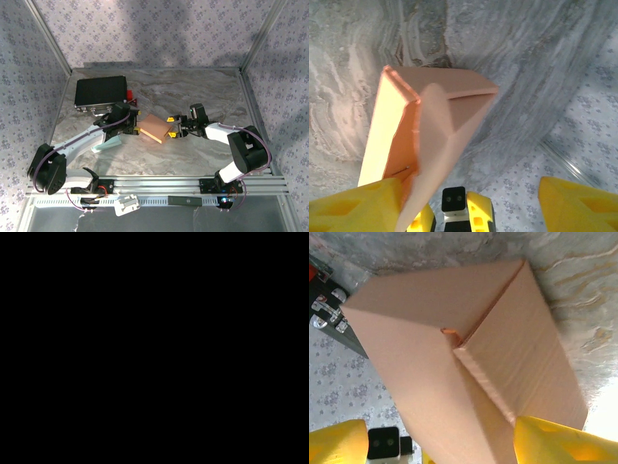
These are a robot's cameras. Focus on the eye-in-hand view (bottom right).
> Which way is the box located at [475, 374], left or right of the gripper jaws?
For alignment with the box located at [475, 374], the direction of travel is right.
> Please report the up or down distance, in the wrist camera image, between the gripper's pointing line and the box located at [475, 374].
The TCP, moving up or down in the tool frame to center on the box located at [475, 374], needs to go 24 mm up.
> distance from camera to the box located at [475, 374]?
The estimated depth of the box located at [475, 374] from the camera is 85 mm.
